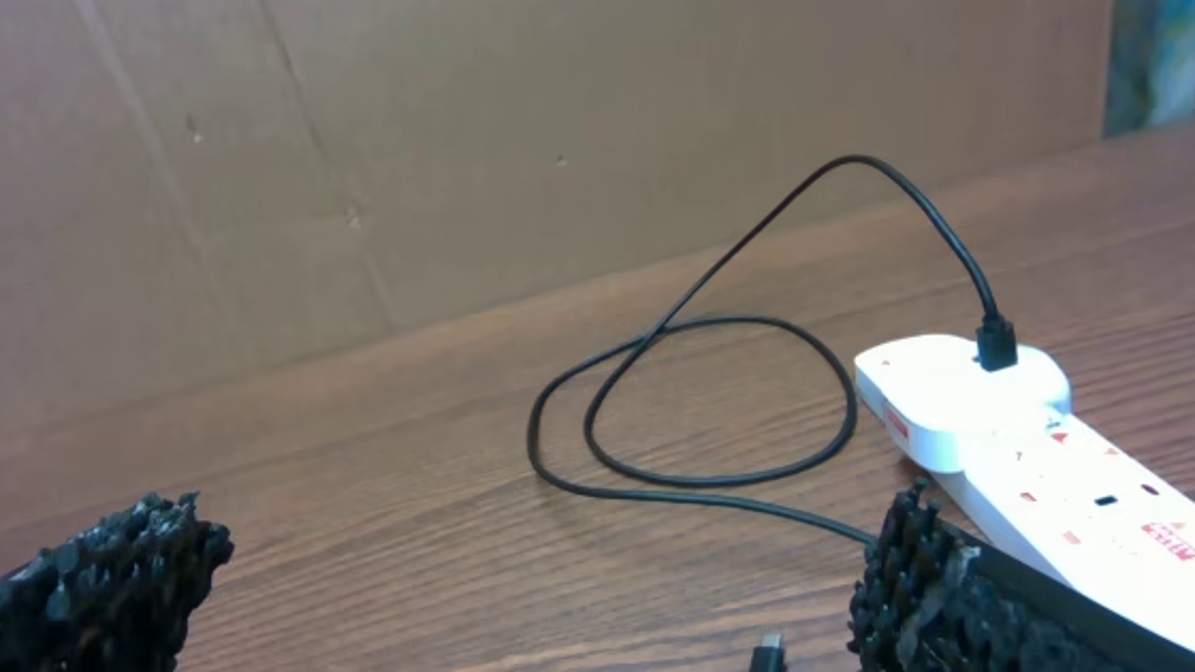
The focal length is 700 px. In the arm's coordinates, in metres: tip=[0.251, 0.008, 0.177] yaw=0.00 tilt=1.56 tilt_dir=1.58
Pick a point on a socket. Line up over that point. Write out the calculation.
Socket: pixel (1018, 470)
Spot straight below the gripper: below the picture
Gap right in the picture ≈ 0.155 m
Gap up in the picture ≈ 0.153 m
Picture right, in the arm's axes = (cos(yaw), sin(yaw)) = (cos(0.00), sin(0.00)) = (1.000, 0.000)
Picture up, in the arm's axes = (-sin(yaw), cos(yaw)) = (0.000, 1.000)
Move = gap right · picture right + gap up · picture up = 0.155 · (1.000, 0.000) + 0.153 · (0.000, 1.000) = (0.155, 0.153) m
Goal = tip + move = (0.251, 0.008) + (0.155, 0.153) = (0.406, 0.161) m
Length of the move = √(0.155² + 0.153²) = 0.218 m
Lined up before moving (within 0.02 m)? 0.218 ≥ 0.02, so no
